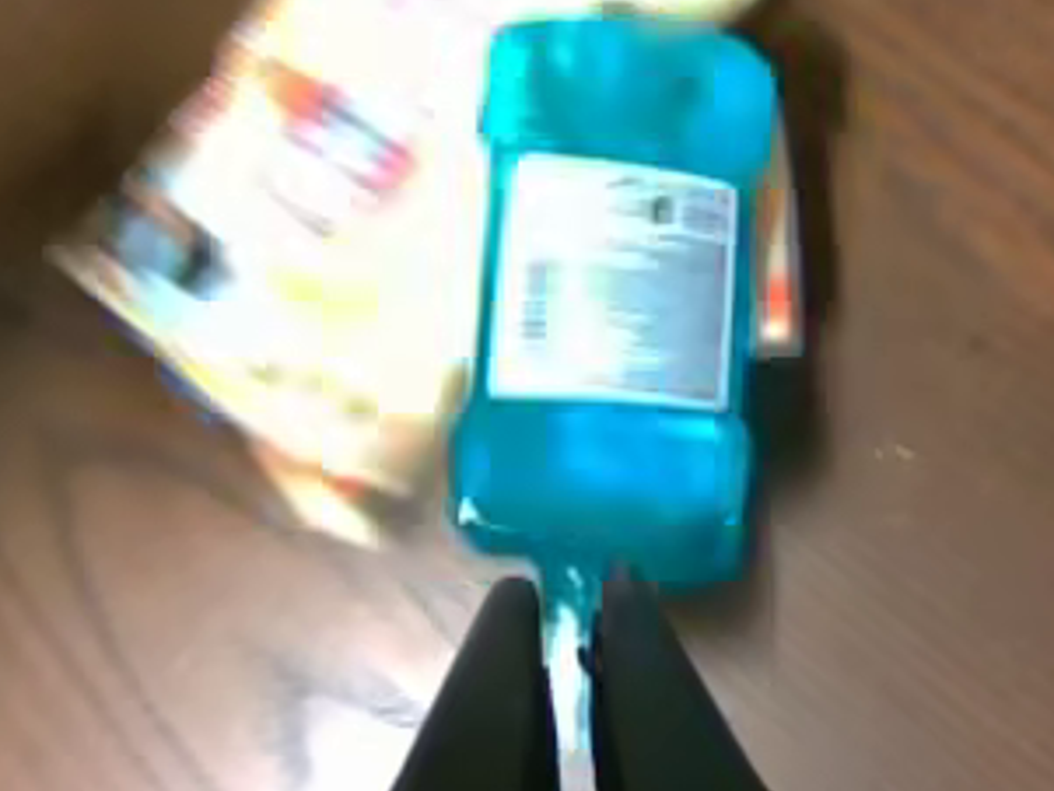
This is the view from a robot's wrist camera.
[request] If I tell someone standing where the camera is to look right of the snack packet located at (278, 253) to find the white barcode label located at (611, 281), is that correct advice?
A) yes B) no
[reply] A
[request] If a gripper meant to grasp the rightmost of the teal mouthwash bottle located at (628, 99) or the snack packet located at (278, 253) in the image slipped onto the other one, which did it end up grasping?
A) the teal mouthwash bottle B) the snack packet
[reply] B
